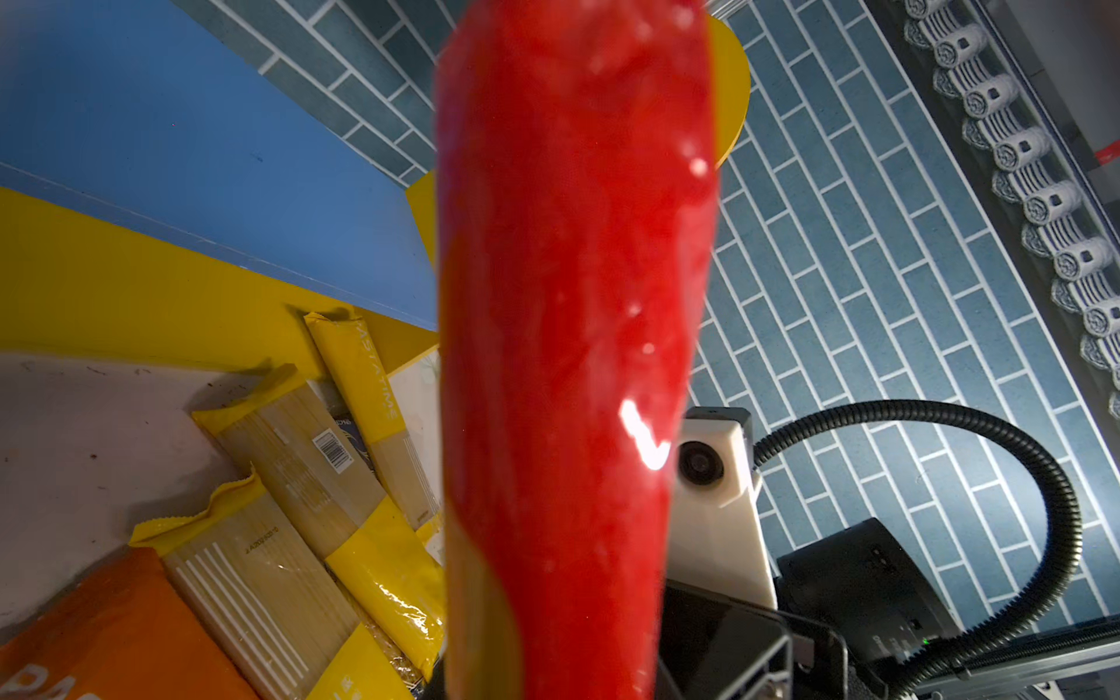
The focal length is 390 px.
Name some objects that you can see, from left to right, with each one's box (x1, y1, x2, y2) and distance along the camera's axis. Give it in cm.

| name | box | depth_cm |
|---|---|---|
| yellow noodle package | [130, 474, 408, 700] | 28.1 |
| yellow noodle package | [193, 365, 446, 678] | 35.2 |
| yellow noodle package | [304, 313, 440, 530] | 45.6 |

